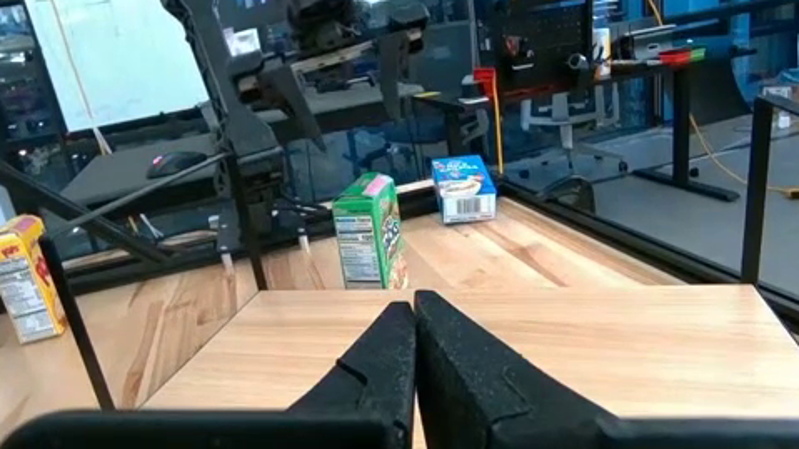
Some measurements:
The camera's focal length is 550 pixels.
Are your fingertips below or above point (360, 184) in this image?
Below.
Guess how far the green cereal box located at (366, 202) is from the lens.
493 millimetres.
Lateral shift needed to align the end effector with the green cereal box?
10 millimetres left.
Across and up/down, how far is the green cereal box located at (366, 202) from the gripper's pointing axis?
10 millimetres left, 101 millimetres down.
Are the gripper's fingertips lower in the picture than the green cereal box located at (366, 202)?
Yes.
